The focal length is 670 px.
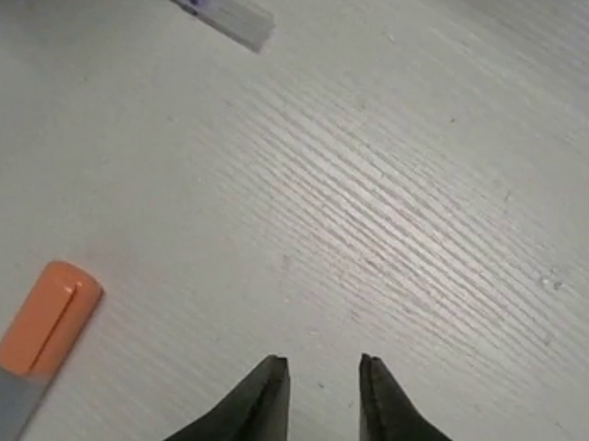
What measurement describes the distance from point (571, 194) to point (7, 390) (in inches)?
9.23

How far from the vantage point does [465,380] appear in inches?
9.88

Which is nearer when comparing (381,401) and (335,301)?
(381,401)

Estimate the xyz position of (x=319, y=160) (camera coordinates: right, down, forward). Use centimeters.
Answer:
(1.1, -2.4, 27.7)

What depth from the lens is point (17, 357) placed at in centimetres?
25.6

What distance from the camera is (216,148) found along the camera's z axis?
0.28 meters

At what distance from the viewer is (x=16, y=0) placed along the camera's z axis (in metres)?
0.31

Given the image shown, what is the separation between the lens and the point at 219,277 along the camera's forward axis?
10.67 inches

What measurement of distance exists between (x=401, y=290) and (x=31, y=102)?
0.17 m

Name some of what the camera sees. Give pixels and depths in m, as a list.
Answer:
- orange-grey marker (9,385): 0.257 m

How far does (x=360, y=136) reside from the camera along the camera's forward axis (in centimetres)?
27.8

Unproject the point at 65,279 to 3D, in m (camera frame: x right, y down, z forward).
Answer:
(-0.088, 0.023, 0.263)

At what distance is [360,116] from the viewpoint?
280 millimetres

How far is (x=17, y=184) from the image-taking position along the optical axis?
28.9cm

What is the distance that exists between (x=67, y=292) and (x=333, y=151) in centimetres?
11.8

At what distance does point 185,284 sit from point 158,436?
61 millimetres

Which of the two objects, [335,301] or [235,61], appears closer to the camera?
[335,301]

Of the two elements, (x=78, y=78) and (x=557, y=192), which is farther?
(x=78, y=78)
